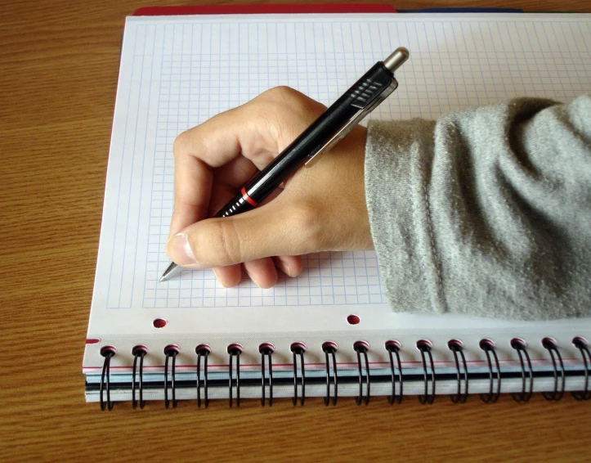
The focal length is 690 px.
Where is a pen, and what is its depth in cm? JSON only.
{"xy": [317, 136], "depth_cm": 27.1}
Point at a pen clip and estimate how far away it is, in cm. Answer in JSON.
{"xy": [353, 122], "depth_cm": 26.9}
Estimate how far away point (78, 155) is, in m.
0.331
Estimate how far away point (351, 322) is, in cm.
29.2
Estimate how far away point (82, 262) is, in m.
0.306
